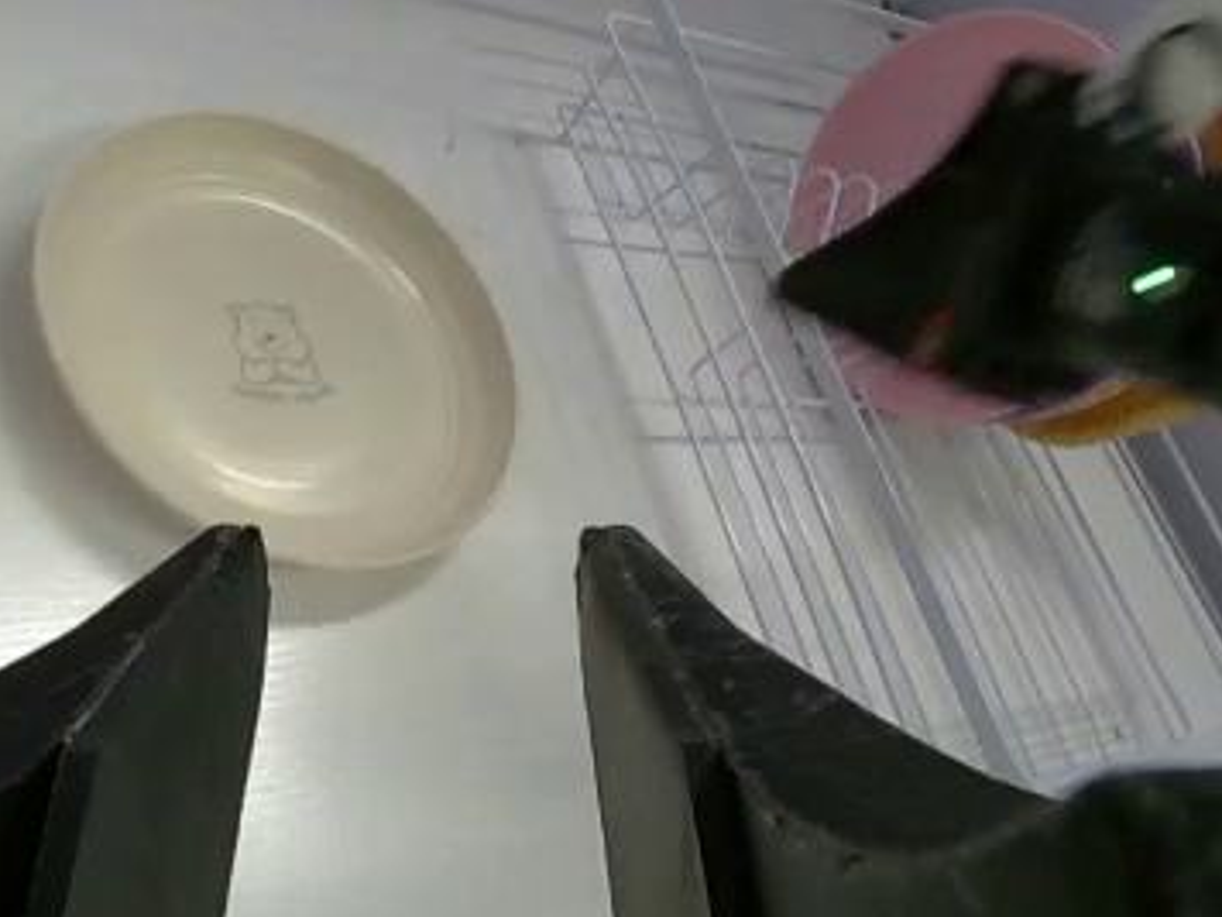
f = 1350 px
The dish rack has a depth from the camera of 71 cm.
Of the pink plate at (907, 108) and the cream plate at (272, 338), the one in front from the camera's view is the cream plate.
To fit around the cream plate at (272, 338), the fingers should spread 20 cm.
